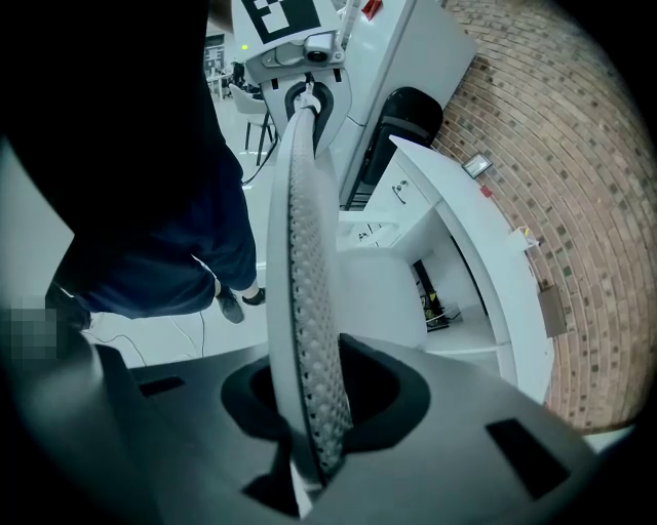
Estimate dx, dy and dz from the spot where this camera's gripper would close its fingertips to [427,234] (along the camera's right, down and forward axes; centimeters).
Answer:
(50.6, -18.5, 58.5)

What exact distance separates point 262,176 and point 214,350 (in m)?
1.395

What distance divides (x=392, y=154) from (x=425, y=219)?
55.4 cm

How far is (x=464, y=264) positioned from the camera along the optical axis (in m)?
0.706

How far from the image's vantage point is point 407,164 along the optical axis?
1.744 ft

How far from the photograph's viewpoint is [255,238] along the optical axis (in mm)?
975

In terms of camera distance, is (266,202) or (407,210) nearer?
(407,210)

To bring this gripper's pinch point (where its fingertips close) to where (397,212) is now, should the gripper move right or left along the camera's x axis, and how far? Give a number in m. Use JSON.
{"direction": "right", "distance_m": 0.320}

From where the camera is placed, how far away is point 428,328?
34.25 inches

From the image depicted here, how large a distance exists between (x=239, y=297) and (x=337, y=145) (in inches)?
45.89

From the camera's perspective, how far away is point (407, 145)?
52.5 centimetres

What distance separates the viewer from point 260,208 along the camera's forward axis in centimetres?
108.9

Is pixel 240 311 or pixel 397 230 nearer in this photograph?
pixel 397 230

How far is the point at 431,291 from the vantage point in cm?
100.8

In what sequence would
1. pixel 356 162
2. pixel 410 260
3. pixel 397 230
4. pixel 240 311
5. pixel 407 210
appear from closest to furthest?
pixel 407 210 < pixel 397 230 < pixel 240 311 < pixel 356 162 < pixel 410 260

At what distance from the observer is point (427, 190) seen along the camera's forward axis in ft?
1.549

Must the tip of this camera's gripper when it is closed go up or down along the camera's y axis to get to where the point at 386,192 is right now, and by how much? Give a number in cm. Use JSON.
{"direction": "up", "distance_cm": 38.4}

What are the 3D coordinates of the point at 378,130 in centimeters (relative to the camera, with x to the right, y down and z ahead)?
(27.6, -71.1, 67.7)

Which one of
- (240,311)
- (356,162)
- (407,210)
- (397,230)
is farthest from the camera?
(356,162)

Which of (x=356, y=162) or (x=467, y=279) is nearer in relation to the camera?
(x=467, y=279)

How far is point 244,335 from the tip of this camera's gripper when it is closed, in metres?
0.811

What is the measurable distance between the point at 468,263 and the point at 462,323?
60.1cm

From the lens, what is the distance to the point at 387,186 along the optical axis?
0.675 m

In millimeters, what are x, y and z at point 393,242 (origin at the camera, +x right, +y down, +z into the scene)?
(312, -86, 697)

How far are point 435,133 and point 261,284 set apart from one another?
1449 millimetres

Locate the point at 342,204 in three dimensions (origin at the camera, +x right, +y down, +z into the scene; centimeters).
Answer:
(11.7, -45.0, 119.6)

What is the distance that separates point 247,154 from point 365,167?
136.4 cm
